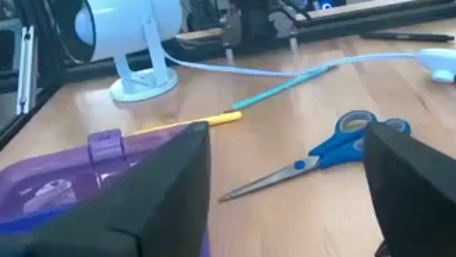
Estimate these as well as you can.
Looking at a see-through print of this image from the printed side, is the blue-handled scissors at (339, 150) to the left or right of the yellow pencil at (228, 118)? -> right
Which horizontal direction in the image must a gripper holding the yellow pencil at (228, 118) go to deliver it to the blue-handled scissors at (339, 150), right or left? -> right
